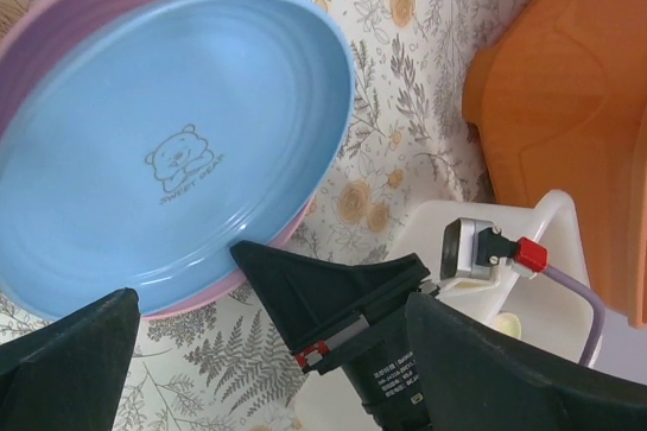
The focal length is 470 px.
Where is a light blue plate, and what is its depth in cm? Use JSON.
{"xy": [160, 158], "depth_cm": 23.4}
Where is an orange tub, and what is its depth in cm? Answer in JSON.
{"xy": [570, 111], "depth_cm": 37.4}
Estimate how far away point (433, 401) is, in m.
0.124
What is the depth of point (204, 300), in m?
0.308
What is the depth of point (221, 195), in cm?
28.6
